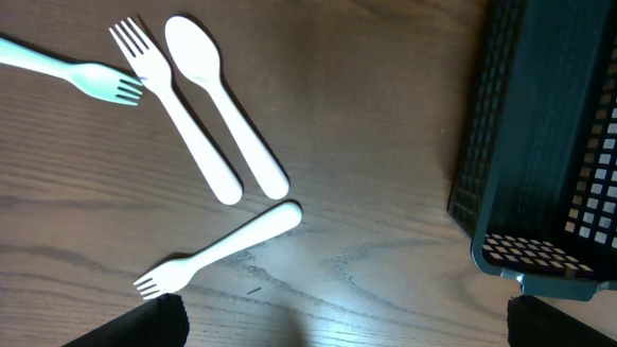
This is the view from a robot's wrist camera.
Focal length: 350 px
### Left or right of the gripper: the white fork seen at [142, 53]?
left

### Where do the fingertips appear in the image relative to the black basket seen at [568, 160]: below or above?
below

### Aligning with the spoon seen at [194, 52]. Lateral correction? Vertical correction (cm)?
11.6 cm left; 5.2 cm up

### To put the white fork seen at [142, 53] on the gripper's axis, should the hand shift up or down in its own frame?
up

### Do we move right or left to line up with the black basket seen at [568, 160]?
right

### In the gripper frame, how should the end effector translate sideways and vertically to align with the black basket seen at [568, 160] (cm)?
20.4 cm right; 3.8 cm down

